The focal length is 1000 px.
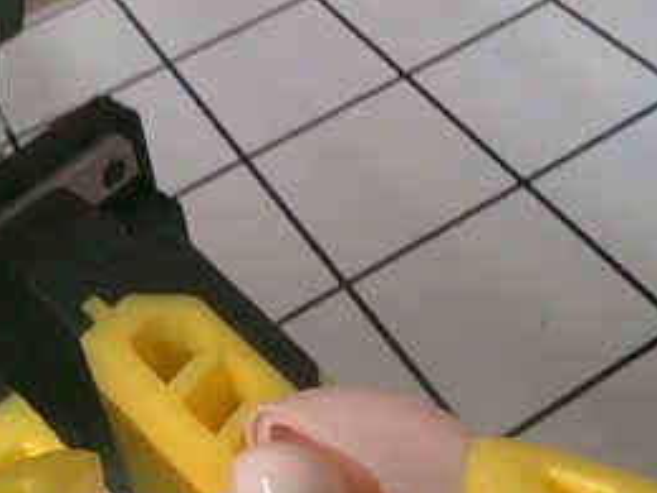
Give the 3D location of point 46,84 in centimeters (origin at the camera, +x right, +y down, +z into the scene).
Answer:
(-16.9, -9.6, 58.1)

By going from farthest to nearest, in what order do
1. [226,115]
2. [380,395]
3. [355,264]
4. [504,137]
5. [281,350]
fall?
1. [226,115]
2. [504,137]
3. [355,264]
4. [281,350]
5. [380,395]

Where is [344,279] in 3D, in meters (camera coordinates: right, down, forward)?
(0.007, 0.014, 0.460)

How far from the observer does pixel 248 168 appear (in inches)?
20.23

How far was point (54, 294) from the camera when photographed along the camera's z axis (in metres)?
0.160

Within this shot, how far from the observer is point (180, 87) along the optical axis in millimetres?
562

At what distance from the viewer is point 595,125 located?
499 millimetres

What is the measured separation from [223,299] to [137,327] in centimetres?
1.5

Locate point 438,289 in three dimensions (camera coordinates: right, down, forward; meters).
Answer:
(0.048, 0.018, 0.450)

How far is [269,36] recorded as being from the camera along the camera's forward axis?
579 millimetres

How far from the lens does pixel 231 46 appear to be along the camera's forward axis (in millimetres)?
579

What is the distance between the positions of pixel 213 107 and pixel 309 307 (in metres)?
0.149

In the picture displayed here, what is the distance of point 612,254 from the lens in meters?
0.449

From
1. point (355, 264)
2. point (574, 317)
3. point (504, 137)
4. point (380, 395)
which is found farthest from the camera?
point (504, 137)

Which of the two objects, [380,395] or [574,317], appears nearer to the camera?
[380,395]

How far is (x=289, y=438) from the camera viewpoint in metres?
0.133

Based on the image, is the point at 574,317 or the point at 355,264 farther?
the point at 355,264

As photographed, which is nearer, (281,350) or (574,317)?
(281,350)

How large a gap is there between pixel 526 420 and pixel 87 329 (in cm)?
27.7

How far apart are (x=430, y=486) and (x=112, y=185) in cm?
9.6

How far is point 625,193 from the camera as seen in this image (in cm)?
47.0

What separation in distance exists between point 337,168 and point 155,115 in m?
0.114
